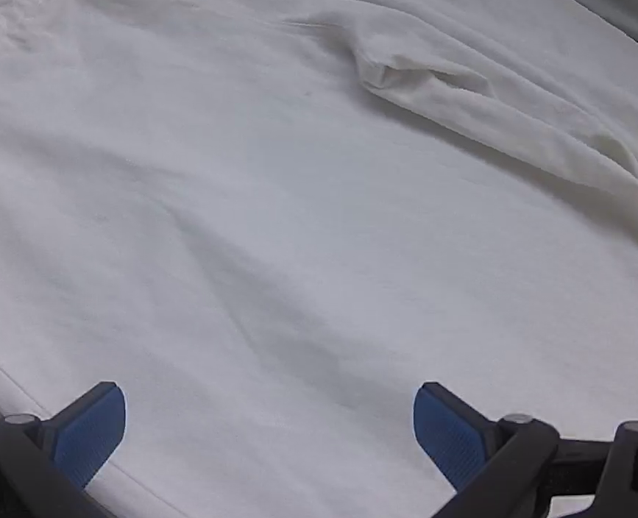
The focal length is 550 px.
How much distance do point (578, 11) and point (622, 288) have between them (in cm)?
32.4

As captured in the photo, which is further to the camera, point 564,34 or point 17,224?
point 564,34

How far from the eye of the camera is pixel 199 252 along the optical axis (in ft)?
0.827

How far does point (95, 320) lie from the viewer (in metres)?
0.227

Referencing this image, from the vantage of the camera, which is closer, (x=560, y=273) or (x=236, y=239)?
(x=236, y=239)

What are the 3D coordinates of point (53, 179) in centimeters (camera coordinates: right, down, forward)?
(-13.3, -4.1, 25.0)

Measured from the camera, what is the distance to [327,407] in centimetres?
23.2

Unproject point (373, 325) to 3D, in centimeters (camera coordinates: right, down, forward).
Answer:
(2.6, 3.1, 25.3)

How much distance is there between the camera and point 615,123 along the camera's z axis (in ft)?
1.253

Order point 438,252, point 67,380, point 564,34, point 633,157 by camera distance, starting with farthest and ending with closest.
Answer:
point 564,34 > point 633,157 > point 438,252 > point 67,380

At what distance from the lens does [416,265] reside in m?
0.277

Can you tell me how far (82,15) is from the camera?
31.2 centimetres

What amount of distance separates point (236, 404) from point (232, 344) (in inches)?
1.06

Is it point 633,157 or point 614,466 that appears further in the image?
point 633,157

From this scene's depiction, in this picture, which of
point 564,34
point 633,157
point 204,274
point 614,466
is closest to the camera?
point 614,466

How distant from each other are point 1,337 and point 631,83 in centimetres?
53.5

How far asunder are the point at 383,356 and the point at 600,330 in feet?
0.454

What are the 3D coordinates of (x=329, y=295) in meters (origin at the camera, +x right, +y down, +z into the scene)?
(0.005, 0.017, 0.256)

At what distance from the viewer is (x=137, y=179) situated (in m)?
0.262

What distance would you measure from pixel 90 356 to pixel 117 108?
14.2 cm

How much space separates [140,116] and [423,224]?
16.6 cm

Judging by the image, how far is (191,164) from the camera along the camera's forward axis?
0.275 metres

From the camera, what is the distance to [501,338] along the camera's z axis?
26.6cm
